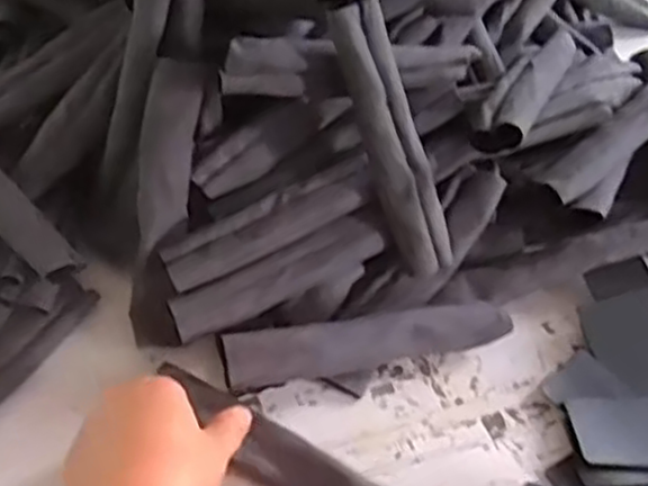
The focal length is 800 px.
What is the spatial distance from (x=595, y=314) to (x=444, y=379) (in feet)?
0.372

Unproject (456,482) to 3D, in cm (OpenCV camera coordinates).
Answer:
(7.8, 14.3, 48.5)

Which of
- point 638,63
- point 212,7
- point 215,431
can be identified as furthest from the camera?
point 638,63

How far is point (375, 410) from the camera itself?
1.674ft

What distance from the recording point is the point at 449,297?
0.556 meters

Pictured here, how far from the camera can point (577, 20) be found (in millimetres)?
749

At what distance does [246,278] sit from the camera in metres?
0.504

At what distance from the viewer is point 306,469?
18.16 inches

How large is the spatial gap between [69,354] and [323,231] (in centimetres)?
18.2

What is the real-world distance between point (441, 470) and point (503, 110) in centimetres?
22.7

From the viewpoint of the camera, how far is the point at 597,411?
0.509 m

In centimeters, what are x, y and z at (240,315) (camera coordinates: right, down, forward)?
(-5.2, 4.5, 49.7)

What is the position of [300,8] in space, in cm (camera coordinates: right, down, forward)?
(-1.4, -14.3, 48.9)

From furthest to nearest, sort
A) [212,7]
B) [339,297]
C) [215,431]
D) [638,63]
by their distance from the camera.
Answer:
[638,63]
[339,297]
[212,7]
[215,431]

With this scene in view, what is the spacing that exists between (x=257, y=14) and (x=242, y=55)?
0.061 m

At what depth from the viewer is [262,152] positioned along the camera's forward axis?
51.8cm

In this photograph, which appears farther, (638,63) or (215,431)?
(638,63)

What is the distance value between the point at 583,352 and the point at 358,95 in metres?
0.226

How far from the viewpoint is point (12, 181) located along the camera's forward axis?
20.49 inches

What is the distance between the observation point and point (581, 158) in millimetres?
577

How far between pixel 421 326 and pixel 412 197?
8.3 centimetres

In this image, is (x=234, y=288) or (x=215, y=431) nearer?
(x=215, y=431)

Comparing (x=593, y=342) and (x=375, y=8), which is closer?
(x=375, y=8)
